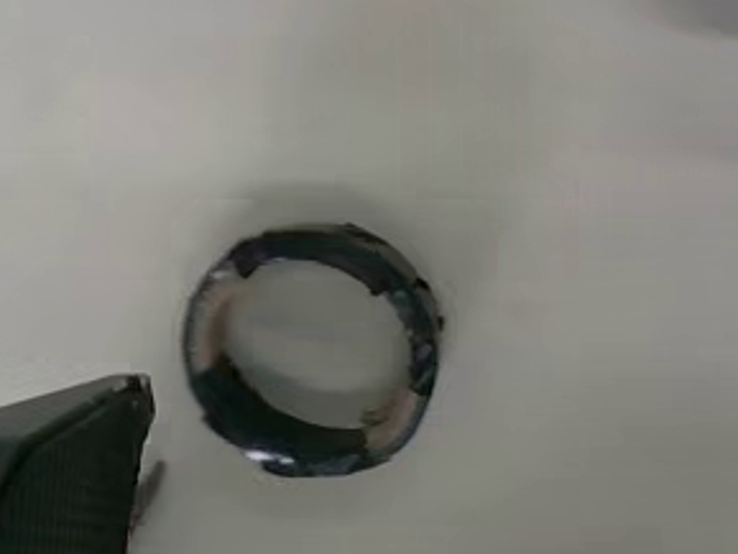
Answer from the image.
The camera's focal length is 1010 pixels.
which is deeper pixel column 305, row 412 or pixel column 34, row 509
Pixel column 305, row 412 lies farther out.
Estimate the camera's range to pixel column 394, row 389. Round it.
The camera is 7 in from pixel column 394, row 389.
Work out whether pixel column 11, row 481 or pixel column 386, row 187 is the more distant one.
Pixel column 386, row 187 sits farther back.
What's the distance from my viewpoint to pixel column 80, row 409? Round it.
I'd say 3 in.
